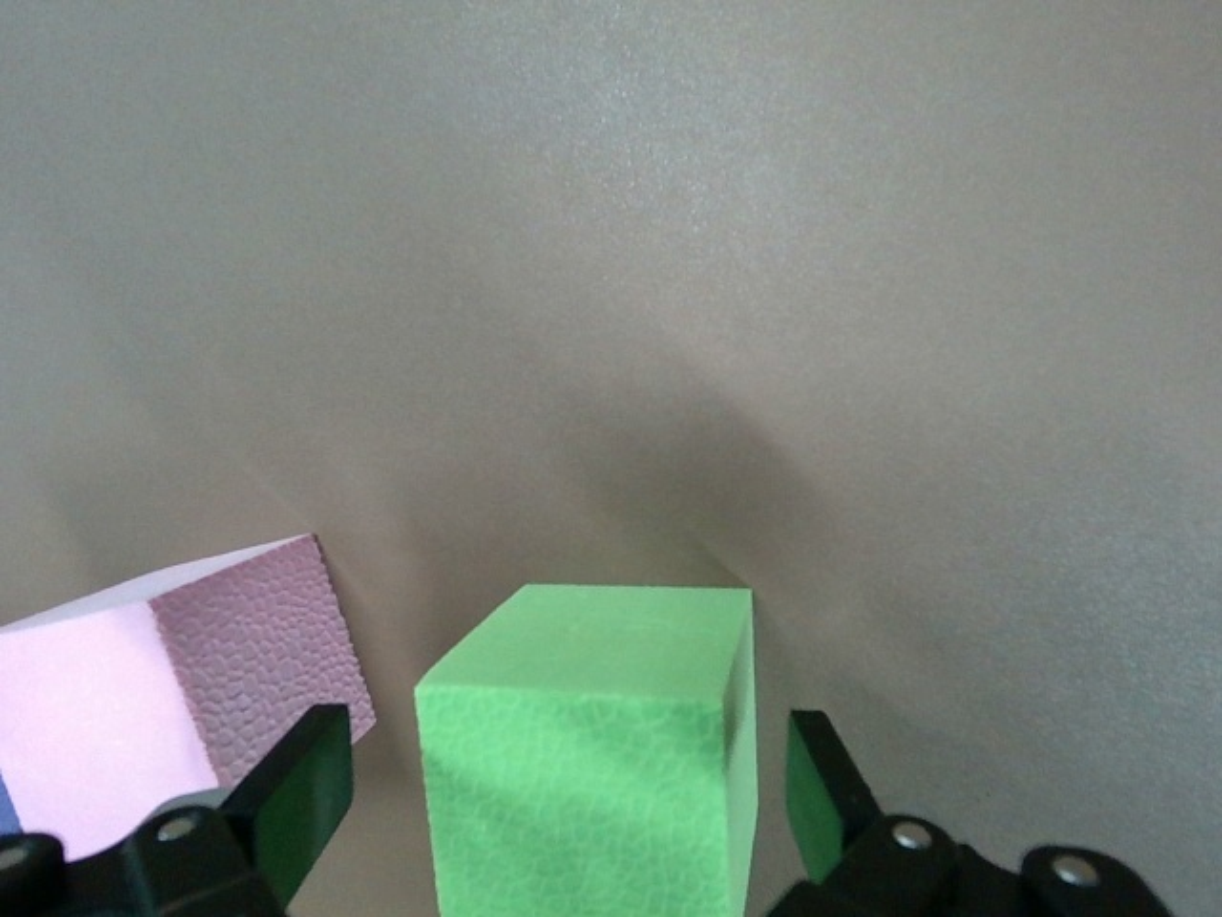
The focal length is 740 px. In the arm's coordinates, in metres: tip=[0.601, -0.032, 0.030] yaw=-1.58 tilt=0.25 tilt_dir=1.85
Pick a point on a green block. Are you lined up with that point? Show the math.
Green block: pixel (587, 721)
Spot straight below the gripper: (570, 746)
Offset right in the image ≈ 0.012 m
Offset up in the image ≈ 0.021 m
Image right, in the arm's axes = (cos(yaw), sin(yaw)) = (cos(-1.58), sin(-1.58)) = (-0.009, -1.000)
Image up, in the arm's axes = (-sin(yaw), cos(yaw)) = (1.000, -0.009)
Move = offset right × image right + offset up × image up = 0.012 × (-0.009, -1.000) + 0.021 × (1.000, -0.009) = (0.021, -0.012) m
Target = tip + move = (0.601, -0.032) + (0.021, -0.012) = (0.622, -0.044) m
Distance to move = √(0.021² + (-0.012)²) = 0.024 m
Lined up (within 0.02 m)? 0.024 ≥ 0.02, so no
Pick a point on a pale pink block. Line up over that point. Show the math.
Pale pink block: pixel (146, 692)
Spot straight below the gripper: (570, 746)
Offset right in the image ≈ -0.090 m
Offset up in the image ≈ 0.014 m
Image right, in the arm's axes = (cos(yaw), sin(yaw)) = (cos(-1.58), sin(-1.58)) = (-0.009, -1.000)
Image up, in the arm's axes = (-sin(yaw), cos(yaw)) = (1.000, -0.009)
Move = offset right × image right + offset up × image up = -0.090 × (-0.009, -1.000) + 0.014 × (1.000, -0.009) = (0.015, 0.090) m
Target = tip + move = (0.601, -0.032) + (0.015, 0.090) = (0.616, 0.058) m
Distance to move = √(0.015² + 0.090²) = 0.091 m
Lined up before moving (within 0.02 m)? 0.091 ≥ 0.02, so no
